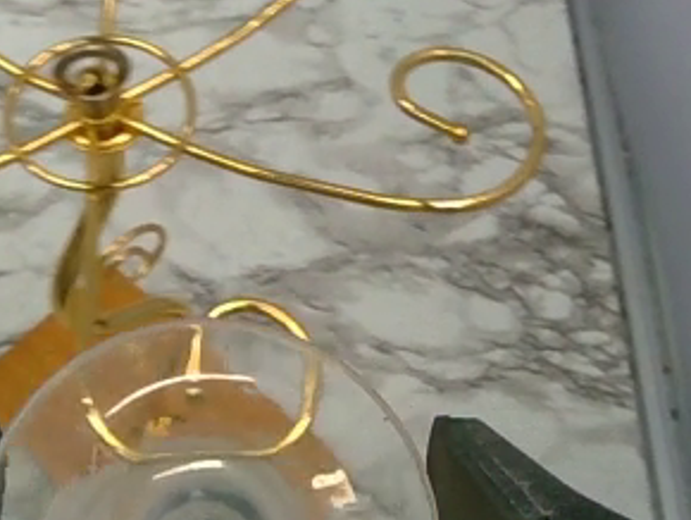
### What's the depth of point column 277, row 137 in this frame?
Approximately 665 millimeters.

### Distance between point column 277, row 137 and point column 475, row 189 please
I'd say 142 millimeters.

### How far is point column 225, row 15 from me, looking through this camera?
Close to 712 millimeters.

